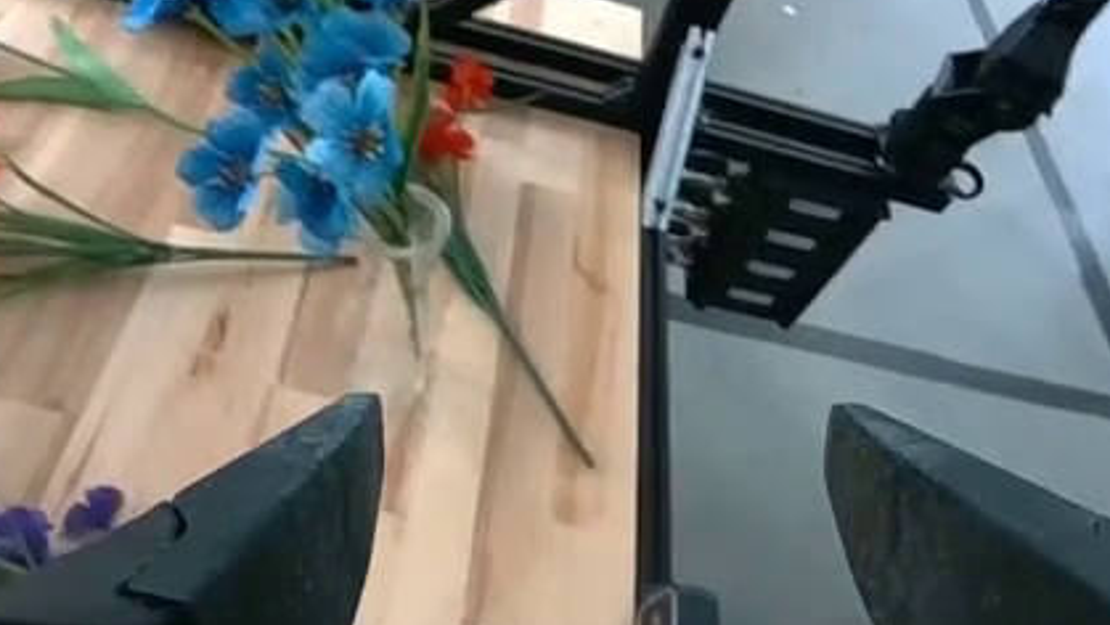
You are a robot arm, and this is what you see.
Camera-frame coordinates of the bloom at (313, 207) (x right, y down, z forward), in inches?
=> [-2.7, -1.0, 10.1]
Compute the position of the blue flower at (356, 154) relative to the camera in inches. Axis convention: x right, y down, z forward.
=> [-2.1, -1.6, 9.6]
